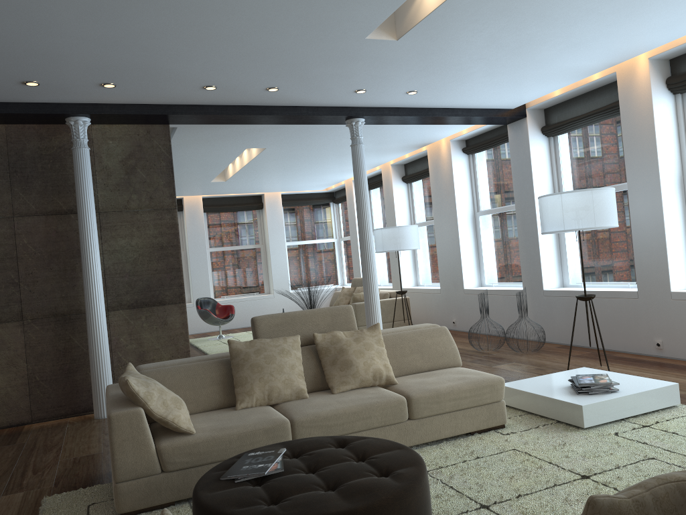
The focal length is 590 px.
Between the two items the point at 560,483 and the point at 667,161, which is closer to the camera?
the point at 560,483

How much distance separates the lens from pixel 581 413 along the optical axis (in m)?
3.92

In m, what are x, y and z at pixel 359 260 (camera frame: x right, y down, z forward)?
(0.35, 0.07, 12.85)

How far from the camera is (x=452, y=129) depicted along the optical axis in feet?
27.7

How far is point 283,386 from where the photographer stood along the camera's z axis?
3916mm

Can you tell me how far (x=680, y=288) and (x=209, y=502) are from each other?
531 cm

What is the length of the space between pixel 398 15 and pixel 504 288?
4.83 metres

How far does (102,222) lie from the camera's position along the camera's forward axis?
6.04 m

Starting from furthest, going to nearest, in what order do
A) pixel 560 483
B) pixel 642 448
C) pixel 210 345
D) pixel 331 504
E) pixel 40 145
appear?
1. pixel 210 345
2. pixel 40 145
3. pixel 642 448
4. pixel 560 483
5. pixel 331 504

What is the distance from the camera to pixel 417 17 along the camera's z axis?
14.6ft

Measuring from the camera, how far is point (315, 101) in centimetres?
632

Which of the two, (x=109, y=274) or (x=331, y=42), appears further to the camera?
(x=109, y=274)

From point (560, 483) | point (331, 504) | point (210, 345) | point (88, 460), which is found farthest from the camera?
point (210, 345)

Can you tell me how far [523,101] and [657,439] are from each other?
4.66 metres

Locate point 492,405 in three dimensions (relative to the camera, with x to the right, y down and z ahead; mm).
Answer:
(1025, 1016, 4085)

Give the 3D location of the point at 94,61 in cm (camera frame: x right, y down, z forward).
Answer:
(-192, -151, 459)

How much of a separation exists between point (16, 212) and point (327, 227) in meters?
9.30

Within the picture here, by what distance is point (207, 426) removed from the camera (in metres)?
3.48

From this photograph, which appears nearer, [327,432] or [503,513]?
[503,513]

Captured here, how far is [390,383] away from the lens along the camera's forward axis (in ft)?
13.6

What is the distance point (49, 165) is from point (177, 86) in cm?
161

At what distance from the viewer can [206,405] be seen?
152 inches

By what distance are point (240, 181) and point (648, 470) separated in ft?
30.8
